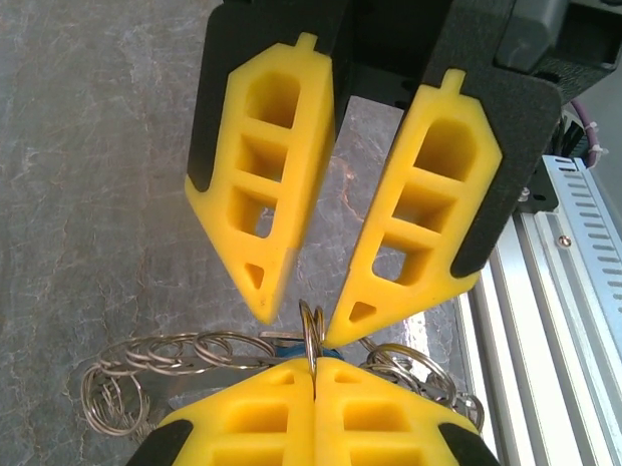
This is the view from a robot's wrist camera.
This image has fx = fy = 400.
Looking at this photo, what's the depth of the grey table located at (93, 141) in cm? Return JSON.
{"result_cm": 32.3}

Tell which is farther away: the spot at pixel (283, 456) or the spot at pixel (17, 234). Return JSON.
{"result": "spot at pixel (17, 234)"}

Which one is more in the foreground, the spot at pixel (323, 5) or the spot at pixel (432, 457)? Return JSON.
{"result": "spot at pixel (432, 457)"}

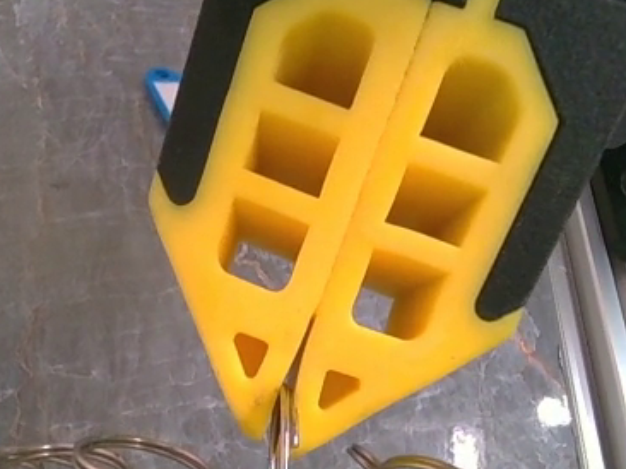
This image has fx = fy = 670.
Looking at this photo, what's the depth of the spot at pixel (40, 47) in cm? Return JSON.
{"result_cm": 36.0}

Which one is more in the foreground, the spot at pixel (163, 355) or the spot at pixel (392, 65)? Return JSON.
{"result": "spot at pixel (392, 65)"}

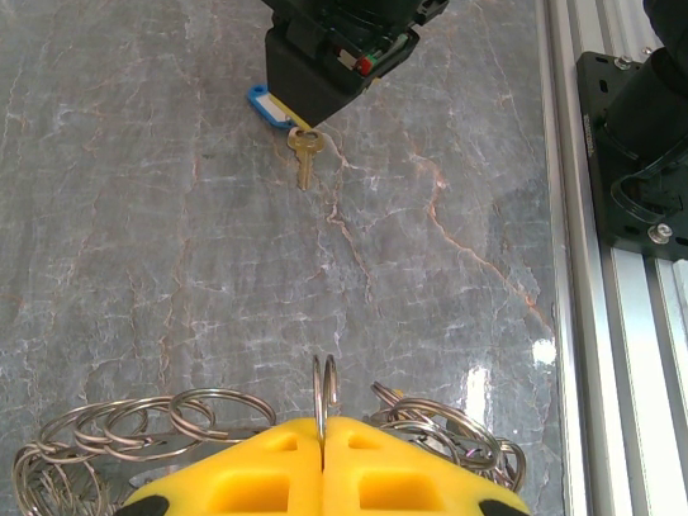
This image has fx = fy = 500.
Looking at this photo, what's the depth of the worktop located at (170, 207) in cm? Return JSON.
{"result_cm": 29.5}

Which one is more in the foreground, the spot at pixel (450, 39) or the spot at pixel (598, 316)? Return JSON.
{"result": "spot at pixel (598, 316)"}

